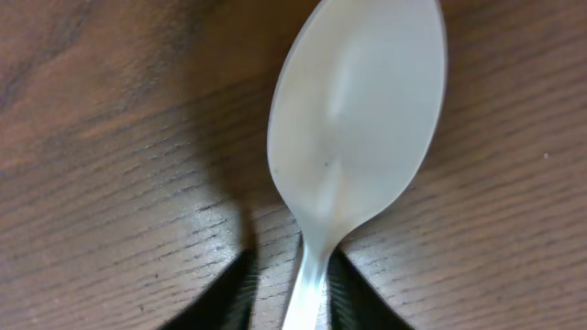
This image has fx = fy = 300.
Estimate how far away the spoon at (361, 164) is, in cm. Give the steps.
Actual span ~ 4.0 cm
Edges: (267, 149), (415, 174)
Apparent span = sqrt((415 - 267)**2 + (174 - 149)**2) = 150 px
Depth = focal length * actual span / apparent span = 300 * 4.0 / 150 = 8.0 cm
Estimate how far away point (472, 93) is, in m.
0.075
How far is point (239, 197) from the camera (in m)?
0.089
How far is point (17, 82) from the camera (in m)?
0.080
